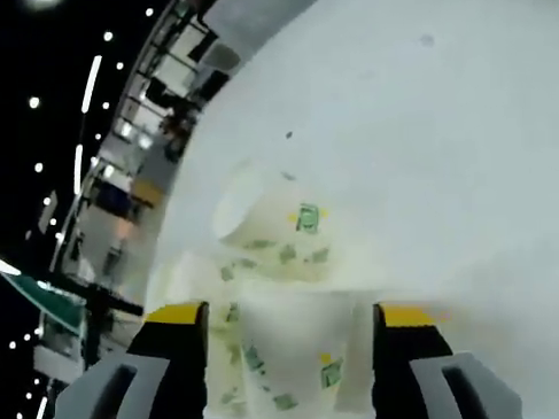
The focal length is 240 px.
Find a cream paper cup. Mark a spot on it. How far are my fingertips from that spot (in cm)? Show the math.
Where the fingertips would meet: at (308, 297), depth ≈ 12.8 cm
Cream paper cup: at (269, 217), depth ≈ 13.3 cm
Ahead = object depth − fingertip depth = 13.3 − 12.8 = 0.5 cm
Right of the fingertips ≈ -2.2 cm
Down from the fingertips ≈ -4.5 cm
Distance = √(ahead² + right² + down²) = √(0.5² + (-2.2)² + (-4.5)²) = 5.0 cm
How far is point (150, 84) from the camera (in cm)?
354.6
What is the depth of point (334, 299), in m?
0.112
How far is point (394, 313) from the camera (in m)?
0.088
